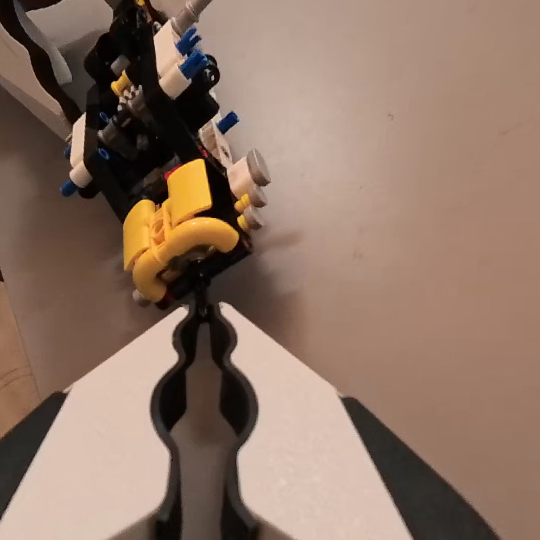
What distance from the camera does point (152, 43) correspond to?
17.5 cm

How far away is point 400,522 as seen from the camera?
0.067 meters

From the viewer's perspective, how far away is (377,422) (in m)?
0.088

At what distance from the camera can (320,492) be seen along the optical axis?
71 millimetres

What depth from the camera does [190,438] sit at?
0.543 ft

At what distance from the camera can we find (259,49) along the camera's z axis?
0.260 metres

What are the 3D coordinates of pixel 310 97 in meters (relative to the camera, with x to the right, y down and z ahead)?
(0.016, -0.077, 0.235)

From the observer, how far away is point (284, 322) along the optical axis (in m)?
0.181

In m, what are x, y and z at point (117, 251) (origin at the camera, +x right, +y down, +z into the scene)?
(-0.076, -0.007, 0.220)

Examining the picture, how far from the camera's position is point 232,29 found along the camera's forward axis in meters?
0.274

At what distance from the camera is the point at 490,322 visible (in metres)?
0.164

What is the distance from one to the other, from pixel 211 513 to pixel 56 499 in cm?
10.2

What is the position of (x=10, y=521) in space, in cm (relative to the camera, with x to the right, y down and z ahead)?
(-3.9, 3.8, 5.8)
